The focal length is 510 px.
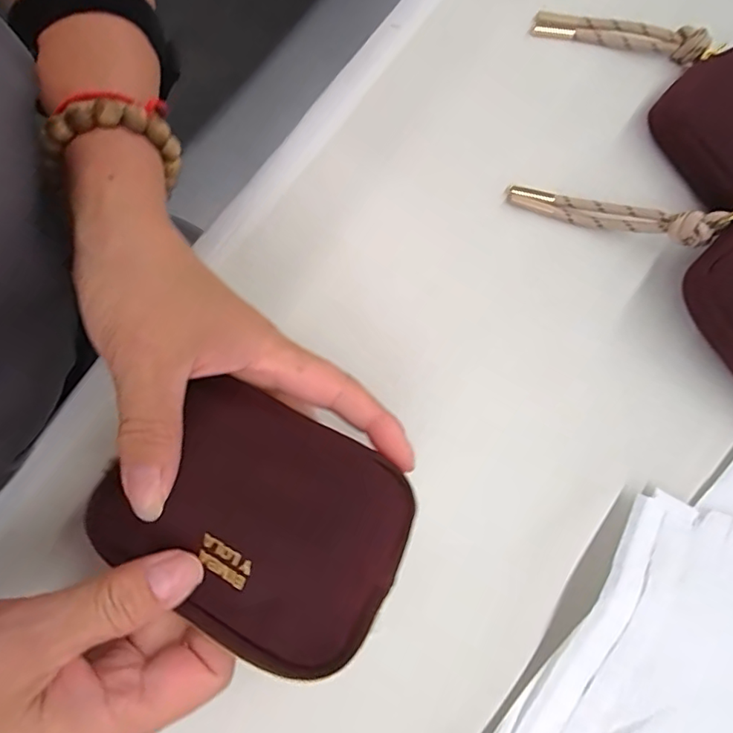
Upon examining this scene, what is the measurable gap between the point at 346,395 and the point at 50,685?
0.433 feet

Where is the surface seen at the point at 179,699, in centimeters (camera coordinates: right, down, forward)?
(-6.2, 11.0, 17.0)

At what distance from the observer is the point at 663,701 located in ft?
0.68

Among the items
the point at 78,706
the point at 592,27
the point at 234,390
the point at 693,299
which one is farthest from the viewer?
the point at 592,27

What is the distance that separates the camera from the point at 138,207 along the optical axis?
19.8 centimetres

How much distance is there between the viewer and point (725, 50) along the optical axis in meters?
0.28

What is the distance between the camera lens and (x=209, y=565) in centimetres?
18.6

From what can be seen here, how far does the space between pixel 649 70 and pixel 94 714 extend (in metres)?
0.40

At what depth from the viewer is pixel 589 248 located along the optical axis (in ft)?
0.92

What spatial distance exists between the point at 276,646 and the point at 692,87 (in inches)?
13.49

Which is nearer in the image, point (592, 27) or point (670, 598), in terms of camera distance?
point (670, 598)

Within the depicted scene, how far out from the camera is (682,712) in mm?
206

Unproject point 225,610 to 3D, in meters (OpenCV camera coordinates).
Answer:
(-0.050, 0.086, 0.182)

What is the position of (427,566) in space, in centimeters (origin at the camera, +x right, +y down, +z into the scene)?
(3.5, 11.4, 29.3)

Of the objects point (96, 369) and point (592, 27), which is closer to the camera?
point (96, 369)

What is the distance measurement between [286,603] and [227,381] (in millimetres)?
85

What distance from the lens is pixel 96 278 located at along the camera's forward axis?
7.24 inches

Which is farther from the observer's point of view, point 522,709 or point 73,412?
point 73,412

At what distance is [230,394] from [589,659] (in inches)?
7.33

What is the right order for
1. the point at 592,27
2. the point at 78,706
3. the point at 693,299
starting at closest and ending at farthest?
the point at 78,706 → the point at 693,299 → the point at 592,27

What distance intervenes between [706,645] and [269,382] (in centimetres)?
20.7

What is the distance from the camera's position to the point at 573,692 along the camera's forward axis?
216mm

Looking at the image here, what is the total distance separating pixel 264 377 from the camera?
201 millimetres
